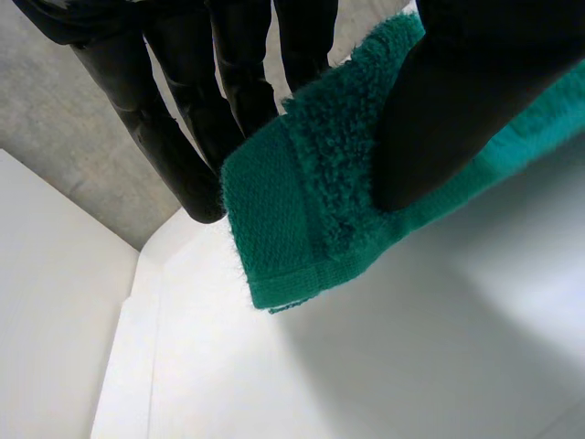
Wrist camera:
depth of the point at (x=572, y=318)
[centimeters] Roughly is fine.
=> Roughly 15 centimeters from the viewpoint.
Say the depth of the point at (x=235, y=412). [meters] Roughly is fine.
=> Roughly 0.22 meters from the viewpoint.
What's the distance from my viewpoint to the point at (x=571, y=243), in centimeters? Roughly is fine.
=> It's about 17 centimeters away.
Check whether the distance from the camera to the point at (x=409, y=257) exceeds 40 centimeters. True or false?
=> false
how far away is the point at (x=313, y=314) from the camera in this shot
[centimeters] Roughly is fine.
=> The camera is 23 centimeters from the point at (x=313, y=314).
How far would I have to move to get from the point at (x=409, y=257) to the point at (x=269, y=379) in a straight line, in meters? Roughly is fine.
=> roughly 0.11 meters
